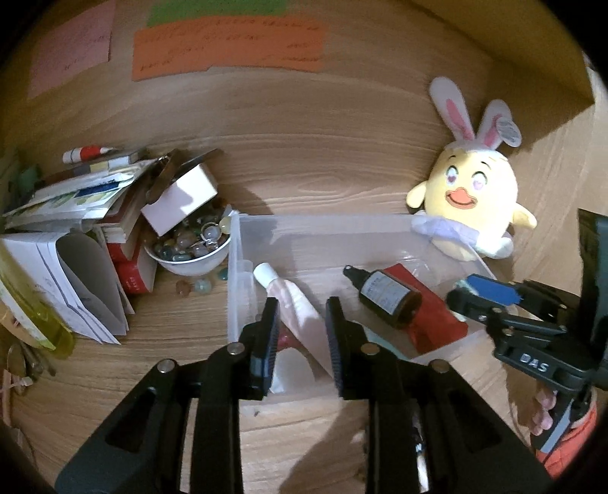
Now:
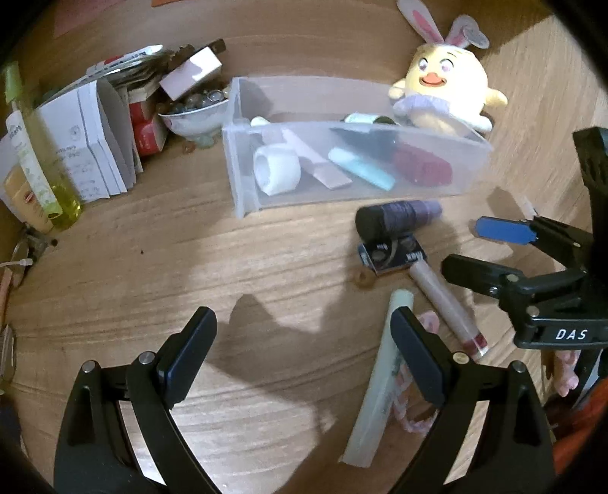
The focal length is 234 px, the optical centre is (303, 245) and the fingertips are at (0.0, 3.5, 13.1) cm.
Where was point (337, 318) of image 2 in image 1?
out of view
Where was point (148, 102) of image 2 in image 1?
[129, 239]
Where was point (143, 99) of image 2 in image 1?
[122, 241]
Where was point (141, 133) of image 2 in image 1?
[126, 274]
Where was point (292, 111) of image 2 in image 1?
[301, 253]
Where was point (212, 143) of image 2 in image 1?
[209, 289]
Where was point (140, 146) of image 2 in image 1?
[127, 286]
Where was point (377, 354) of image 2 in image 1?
out of view
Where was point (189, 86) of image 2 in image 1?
[178, 220]
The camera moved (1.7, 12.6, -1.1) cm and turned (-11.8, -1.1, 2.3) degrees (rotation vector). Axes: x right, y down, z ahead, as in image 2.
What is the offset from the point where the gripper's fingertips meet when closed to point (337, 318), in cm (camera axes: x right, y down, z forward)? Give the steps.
Same point in image 1: out of view, so can't triangulate
Depth by eye ~ 13.6 cm
Right of the camera ~ 2.1 cm
Down from the camera ~ 4.4 cm
Offset = (right, down, depth) - fingertips = (2.1, 4.4, 13.6) - (0.0, 3.5, 13.1) = (2.1, 0.9, 0.5) cm
Between the fingers? maybe
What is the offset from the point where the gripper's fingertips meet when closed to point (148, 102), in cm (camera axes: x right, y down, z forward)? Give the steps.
Same point in image 1: (129, 239)
Lens distortion: too large to triangulate
Depth by eye ~ 18.2 cm
Right of the camera ~ -17.6 cm
Down from the camera ~ -16.2 cm
Offset = (right, down, depth) - fingertips = (-17.6, -16.2, 18.2) - (0.0, 3.5, 13.1) = (-17.6, -19.7, 5.1) cm
Between the fingers? no
